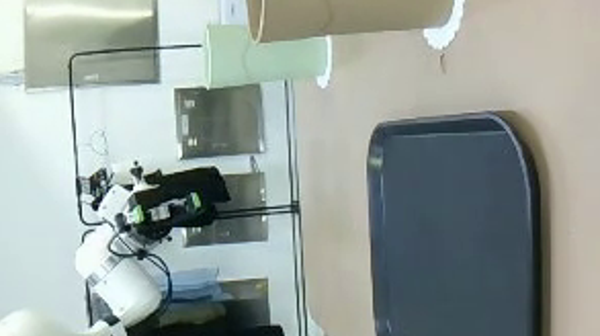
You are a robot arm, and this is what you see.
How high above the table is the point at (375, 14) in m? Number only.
0.062
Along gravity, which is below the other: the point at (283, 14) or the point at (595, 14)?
point at (595, 14)
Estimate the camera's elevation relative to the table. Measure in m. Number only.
0.255
